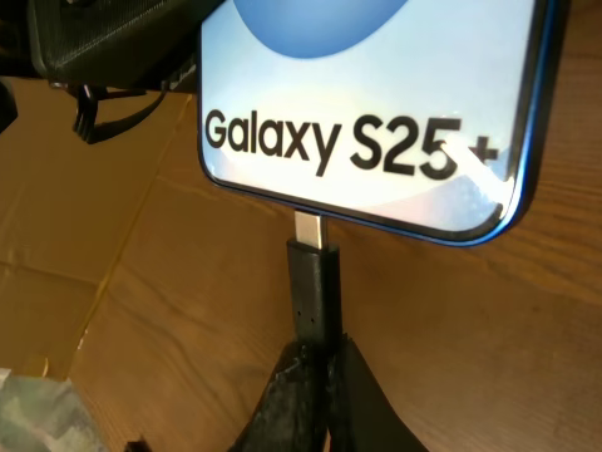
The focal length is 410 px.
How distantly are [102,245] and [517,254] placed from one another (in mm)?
802

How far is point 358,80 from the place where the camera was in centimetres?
6.5

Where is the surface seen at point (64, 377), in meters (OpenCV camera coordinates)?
(-0.510, 0.326, 0.882)

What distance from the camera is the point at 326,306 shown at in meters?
0.09

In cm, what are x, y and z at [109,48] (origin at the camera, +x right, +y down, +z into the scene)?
(-4.3, -4.0, 9.1)

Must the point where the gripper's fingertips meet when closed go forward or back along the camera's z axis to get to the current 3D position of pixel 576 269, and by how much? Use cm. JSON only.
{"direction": "forward", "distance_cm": 21.5}

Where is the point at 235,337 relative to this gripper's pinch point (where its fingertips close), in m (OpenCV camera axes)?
(-0.090, 0.115, 0.454)

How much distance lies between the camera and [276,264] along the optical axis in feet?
1.78

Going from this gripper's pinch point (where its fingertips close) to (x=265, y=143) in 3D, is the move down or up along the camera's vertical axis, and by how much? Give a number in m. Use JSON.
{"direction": "up", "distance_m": 0.050}

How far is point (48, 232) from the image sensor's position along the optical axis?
0.81 meters

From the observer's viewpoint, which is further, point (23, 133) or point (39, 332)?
point (39, 332)

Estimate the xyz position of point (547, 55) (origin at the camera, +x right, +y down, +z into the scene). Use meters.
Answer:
(0.031, -0.021, 0.050)

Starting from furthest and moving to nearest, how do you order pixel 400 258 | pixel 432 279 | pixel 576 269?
pixel 400 258 > pixel 432 279 > pixel 576 269

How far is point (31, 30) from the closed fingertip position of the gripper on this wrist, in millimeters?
103

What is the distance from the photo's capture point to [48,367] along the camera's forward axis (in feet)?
2.82

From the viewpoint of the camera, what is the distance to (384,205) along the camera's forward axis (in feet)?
0.21

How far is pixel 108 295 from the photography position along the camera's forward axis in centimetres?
85.9

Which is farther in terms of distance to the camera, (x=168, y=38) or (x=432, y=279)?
(x=432, y=279)

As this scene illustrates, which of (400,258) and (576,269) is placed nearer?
(576,269)

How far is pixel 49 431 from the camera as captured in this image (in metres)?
0.88

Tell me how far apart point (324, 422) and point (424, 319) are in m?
0.34

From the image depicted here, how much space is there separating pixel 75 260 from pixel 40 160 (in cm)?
21.2

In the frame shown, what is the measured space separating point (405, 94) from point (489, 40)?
0.043ft

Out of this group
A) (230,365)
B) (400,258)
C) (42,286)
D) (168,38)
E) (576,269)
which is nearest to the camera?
(168,38)

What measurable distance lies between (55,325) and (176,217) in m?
0.36

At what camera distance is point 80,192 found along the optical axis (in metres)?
0.82

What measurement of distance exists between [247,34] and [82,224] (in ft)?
2.87
